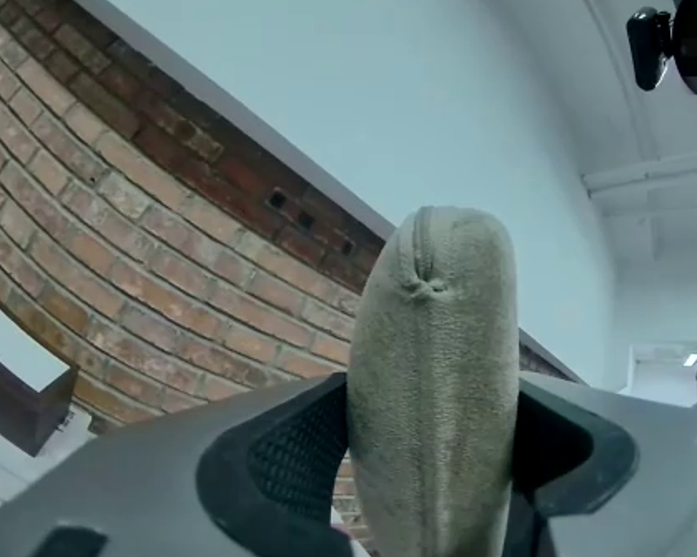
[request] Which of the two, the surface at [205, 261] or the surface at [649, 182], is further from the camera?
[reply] surface at [649, 182]
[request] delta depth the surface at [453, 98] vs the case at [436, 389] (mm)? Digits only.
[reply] 507
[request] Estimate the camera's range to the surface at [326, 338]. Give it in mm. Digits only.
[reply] 601
